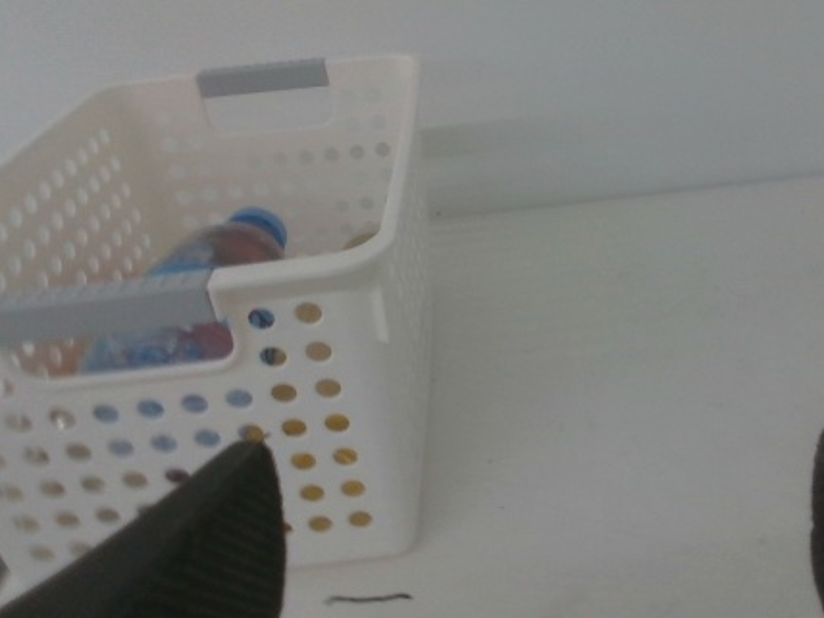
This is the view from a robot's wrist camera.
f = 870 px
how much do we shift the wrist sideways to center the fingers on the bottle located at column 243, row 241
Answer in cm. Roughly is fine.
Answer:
13 cm left
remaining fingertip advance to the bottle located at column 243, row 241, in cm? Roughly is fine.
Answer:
29 cm
